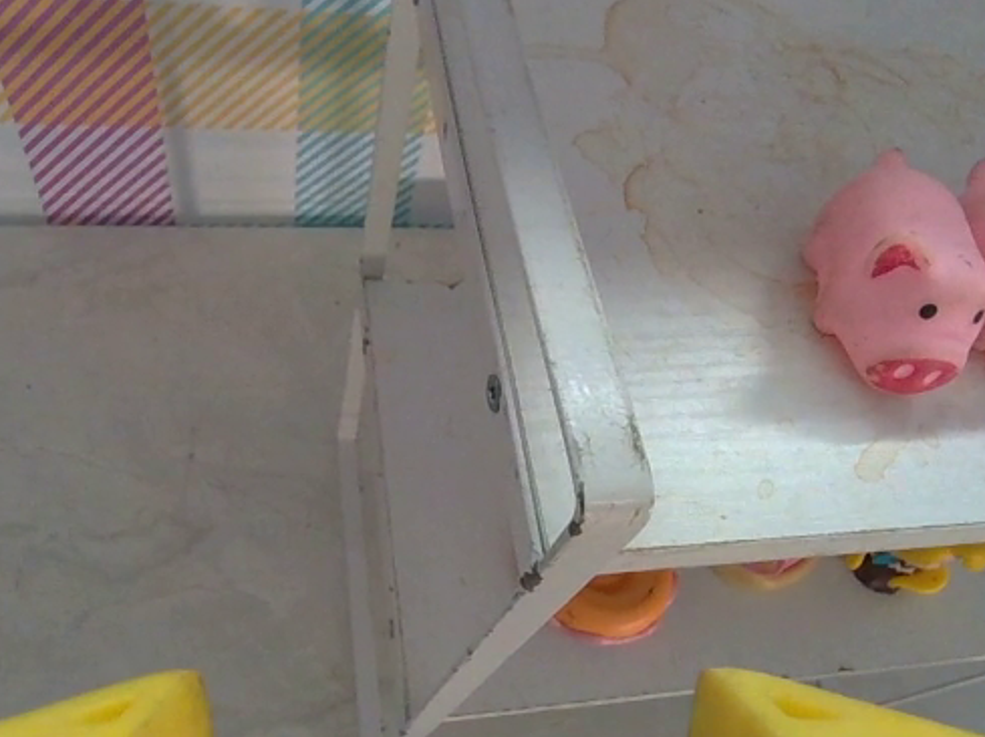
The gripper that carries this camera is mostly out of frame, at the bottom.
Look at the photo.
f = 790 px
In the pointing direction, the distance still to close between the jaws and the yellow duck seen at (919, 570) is nineteen centimetres.
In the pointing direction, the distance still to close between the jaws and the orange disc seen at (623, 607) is sixteen centimetres.
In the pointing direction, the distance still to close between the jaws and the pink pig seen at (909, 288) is seven centimetres.
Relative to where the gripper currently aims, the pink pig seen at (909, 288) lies nine centimetres to the right and three centimetres up.
